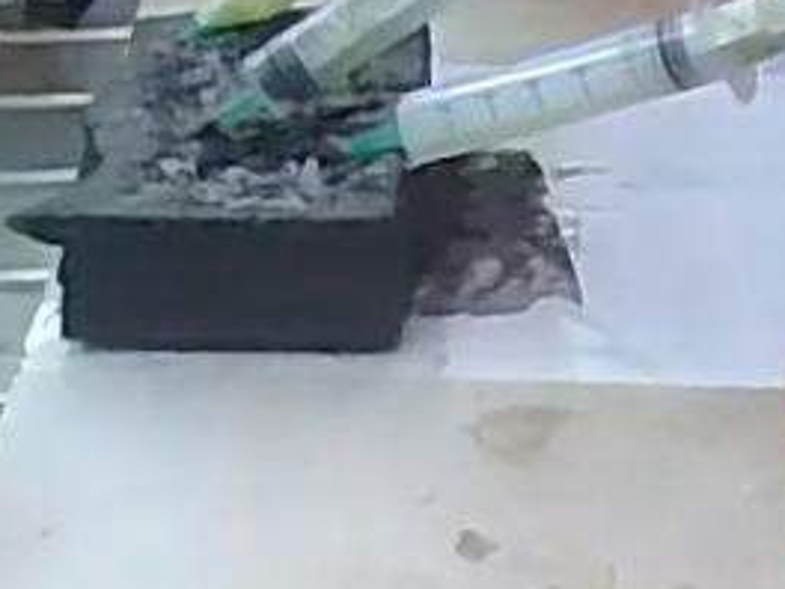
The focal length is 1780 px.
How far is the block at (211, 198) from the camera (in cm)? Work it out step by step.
Edges: (8, 219), (425, 222)
Real size ≈ 10.3 cm
Size in the image = √((425 − 8)² + (222 − 219)²) = 417 px
Distance from the camera = focal length × real size / size in the image = 1780 × 10.3 / 417 = 44.0 cm
